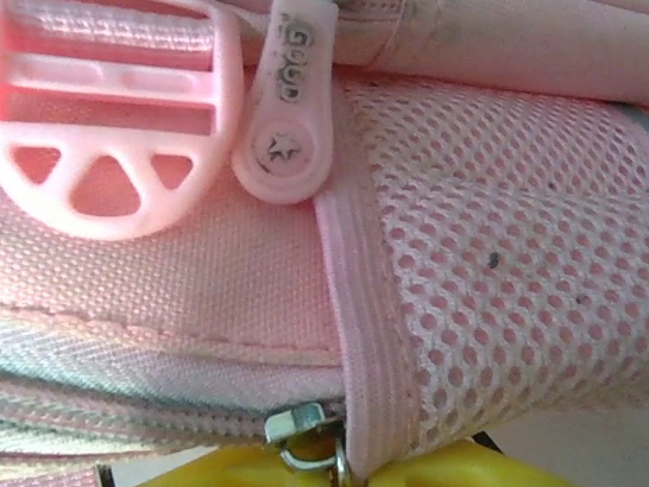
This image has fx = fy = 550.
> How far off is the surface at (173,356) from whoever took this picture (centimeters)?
7.1 centimeters.
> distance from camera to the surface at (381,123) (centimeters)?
9.1 centimeters.
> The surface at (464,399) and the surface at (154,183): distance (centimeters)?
5.0 centimeters.
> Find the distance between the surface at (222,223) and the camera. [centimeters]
7.7 centimeters.
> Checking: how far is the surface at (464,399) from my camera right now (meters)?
0.073 meters.
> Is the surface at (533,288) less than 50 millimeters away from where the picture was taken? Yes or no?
No.
